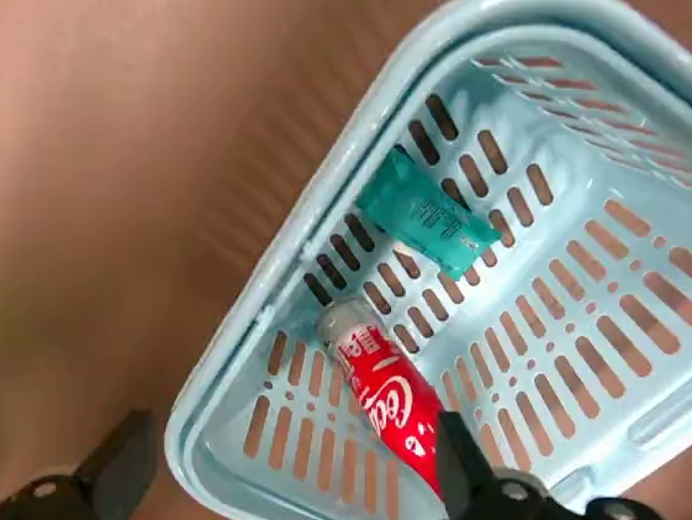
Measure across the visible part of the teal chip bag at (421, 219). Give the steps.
Actual span ≈ 4.7 cm
Edges: (403, 241), (444, 194)
Apparent span = √((444 - 403)² + (241 - 194)²) = 62 px
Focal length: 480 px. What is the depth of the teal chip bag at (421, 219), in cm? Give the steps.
Depth = focal length × actual span / apparent span = 480 × 4.7 / 62 = 36.4 cm
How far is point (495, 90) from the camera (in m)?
0.343
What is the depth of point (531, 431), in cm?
34.5
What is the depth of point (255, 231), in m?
0.406
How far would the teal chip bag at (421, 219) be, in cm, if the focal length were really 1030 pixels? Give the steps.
Depth = focal length × actual span / apparent span = 1030 × 4.7 / 62 = 78.1 cm
